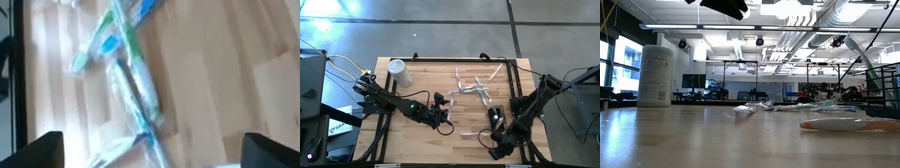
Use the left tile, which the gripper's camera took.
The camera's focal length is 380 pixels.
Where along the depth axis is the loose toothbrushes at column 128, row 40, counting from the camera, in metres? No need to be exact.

around 0.42 metres

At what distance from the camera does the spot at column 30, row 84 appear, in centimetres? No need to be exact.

around 58 centimetres

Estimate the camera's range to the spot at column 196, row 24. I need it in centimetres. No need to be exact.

around 38 centimetres

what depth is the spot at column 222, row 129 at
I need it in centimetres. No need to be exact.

around 34 centimetres

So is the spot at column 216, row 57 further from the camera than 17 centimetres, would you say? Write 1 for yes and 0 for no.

1

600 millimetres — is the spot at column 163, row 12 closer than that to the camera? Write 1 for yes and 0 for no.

1

